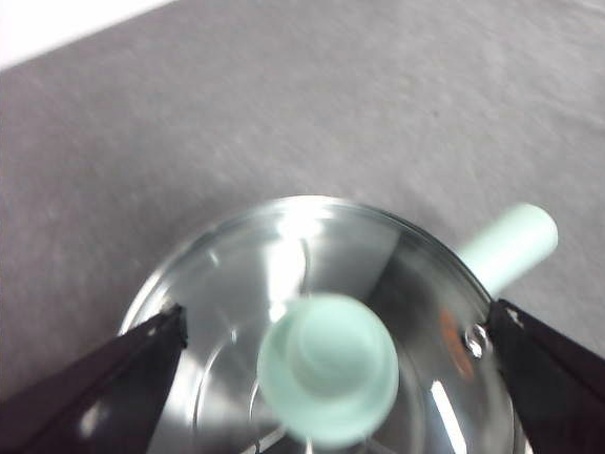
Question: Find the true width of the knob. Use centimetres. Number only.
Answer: 4.8

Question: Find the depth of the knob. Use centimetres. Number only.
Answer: 14.6

